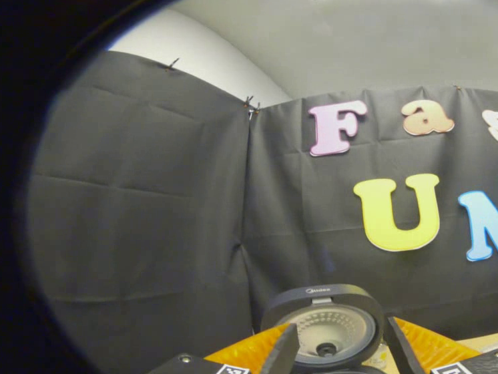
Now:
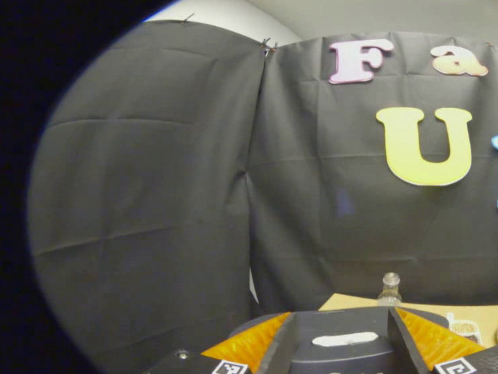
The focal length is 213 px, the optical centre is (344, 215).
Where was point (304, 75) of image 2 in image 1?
[287, 145]
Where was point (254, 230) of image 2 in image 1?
[253, 293]
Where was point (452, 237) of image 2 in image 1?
[428, 289]
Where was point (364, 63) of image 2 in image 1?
[341, 132]
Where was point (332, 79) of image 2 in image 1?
[312, 151]
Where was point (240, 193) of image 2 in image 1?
[238, 264]
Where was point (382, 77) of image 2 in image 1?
[357, 146]
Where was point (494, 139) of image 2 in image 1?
[461, 197]
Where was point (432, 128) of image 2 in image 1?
[404, 197]
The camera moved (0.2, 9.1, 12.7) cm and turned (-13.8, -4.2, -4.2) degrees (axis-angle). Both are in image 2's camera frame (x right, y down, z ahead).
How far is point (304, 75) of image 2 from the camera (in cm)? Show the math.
Same point in image 1: (287, 145)
Lens distortion: too large to triangulate
Estimated depth ~ 78.7 cm
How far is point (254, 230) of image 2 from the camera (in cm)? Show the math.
Same point in image 1: (253, 293)
Lens distortion: too large to triangulate
Estimated depth ~ 84.6 cm
